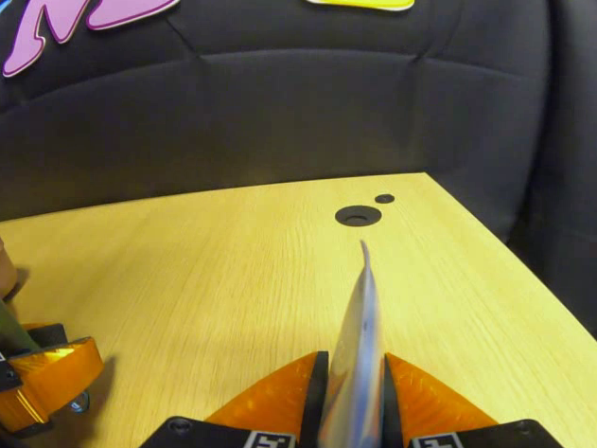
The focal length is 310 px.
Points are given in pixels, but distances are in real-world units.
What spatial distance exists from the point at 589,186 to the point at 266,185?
570 mm

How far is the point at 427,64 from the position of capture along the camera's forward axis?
14.51 inches

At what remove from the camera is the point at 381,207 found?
0.391m

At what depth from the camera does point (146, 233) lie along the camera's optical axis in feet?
1.272

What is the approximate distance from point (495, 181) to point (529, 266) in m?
0.225

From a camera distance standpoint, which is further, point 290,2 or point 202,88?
point 202,88

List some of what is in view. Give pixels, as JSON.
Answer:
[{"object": "white tube", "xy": [357, 362]}]

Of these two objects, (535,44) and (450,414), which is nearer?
(450,414)

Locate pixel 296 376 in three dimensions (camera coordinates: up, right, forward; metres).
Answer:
(-0.077, -0.003, 0.120)

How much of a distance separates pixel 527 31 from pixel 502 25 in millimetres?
58

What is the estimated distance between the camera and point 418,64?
0.370m

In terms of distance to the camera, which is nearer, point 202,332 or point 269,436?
point 269,436

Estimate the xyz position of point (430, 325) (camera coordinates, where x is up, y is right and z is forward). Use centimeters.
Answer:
(-8.7, 9.6, 19.9)

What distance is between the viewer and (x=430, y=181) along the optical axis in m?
0.460

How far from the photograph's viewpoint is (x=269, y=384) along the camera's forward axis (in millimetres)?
112

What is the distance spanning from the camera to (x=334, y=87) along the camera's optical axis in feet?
1.298

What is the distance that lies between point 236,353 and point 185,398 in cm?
5.5

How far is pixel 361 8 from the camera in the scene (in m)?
0.313
